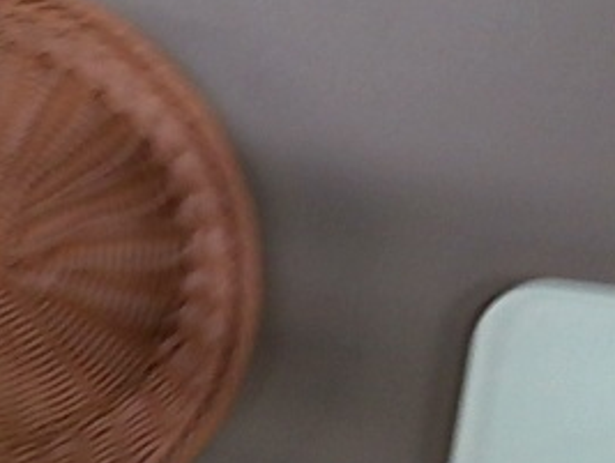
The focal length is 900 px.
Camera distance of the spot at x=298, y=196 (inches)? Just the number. 18.4
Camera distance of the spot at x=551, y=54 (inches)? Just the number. 18.0
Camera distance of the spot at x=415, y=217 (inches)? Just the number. 18.6
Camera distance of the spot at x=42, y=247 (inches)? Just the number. 18.0
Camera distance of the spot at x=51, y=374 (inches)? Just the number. 18.5
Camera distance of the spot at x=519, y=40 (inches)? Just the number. 17.9
